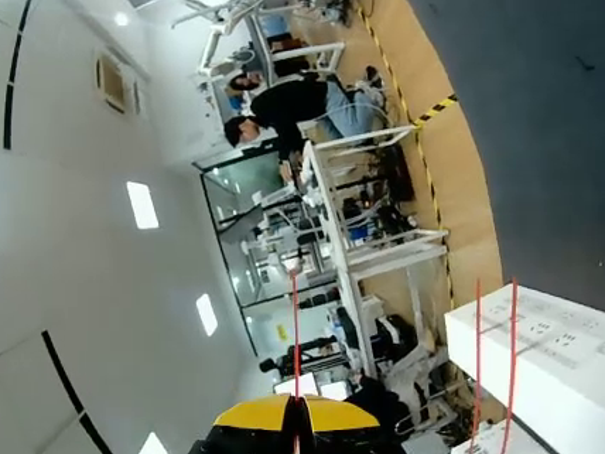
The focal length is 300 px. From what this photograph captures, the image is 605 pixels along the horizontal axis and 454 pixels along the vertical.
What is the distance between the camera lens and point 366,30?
1.91 metres

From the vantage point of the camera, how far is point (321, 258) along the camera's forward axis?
11.209 feet

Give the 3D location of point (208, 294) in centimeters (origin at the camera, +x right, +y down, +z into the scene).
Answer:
(-165.8, 116.6, 496.5)

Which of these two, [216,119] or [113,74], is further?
[216,119]

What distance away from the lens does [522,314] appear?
224 mm

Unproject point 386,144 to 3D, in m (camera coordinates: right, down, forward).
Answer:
(0.641, -0.642, 2.177)

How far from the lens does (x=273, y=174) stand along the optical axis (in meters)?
6.17

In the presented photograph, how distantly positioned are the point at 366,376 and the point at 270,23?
523.4 cm

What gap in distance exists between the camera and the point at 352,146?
2196 millimetres

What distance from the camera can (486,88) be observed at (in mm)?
263

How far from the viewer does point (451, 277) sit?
1873 millimetres

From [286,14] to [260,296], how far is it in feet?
17.75

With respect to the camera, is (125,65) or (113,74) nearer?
(113,74)

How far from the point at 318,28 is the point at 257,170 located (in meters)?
3.58

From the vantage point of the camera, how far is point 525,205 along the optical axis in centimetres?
26.0

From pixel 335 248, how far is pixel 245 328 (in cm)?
465.2

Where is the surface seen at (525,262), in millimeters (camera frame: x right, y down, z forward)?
(261, 31, 276)

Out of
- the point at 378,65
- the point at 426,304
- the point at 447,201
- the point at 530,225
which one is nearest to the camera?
the point at 530,225

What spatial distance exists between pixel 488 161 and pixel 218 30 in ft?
7.80

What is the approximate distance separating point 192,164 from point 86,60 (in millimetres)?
3046

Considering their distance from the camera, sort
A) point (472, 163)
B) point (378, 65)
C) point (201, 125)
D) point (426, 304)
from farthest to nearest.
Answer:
1. point (201, 125)
2. point (426, 304)
3. point (378, 65)
4. point (472, 163)

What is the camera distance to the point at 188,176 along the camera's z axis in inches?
219.34

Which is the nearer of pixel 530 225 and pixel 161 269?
pixel 530 225
